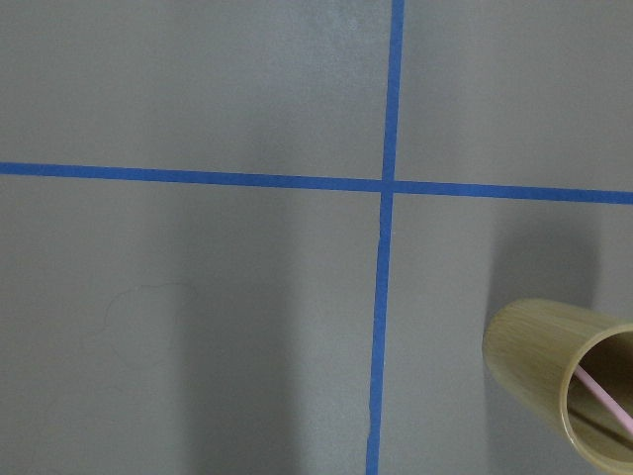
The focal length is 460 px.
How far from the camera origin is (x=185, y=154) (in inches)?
15.01

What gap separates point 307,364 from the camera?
0.38 metres

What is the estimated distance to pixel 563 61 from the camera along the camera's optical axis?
1.213 ft

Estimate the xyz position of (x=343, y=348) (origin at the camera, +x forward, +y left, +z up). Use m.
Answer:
(0.376, -0.021, -0.093)

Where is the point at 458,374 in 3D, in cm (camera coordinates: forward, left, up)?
(37.3, -11.5, -11.3)

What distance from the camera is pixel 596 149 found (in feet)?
1.21

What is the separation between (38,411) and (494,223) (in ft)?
1.35

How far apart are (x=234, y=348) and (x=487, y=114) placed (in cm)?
28.2

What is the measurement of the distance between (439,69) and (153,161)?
248mm

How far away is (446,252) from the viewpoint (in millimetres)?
373

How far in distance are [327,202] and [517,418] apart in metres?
0.23

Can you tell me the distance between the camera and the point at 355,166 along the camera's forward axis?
1.233ft

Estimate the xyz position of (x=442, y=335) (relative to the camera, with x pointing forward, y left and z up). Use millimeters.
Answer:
(373, -102, -82)

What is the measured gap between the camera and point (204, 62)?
0.38m

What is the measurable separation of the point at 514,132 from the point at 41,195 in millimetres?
397

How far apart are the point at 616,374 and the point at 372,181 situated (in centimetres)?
22.2

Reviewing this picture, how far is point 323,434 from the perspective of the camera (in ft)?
1.24

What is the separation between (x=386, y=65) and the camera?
0.38 m
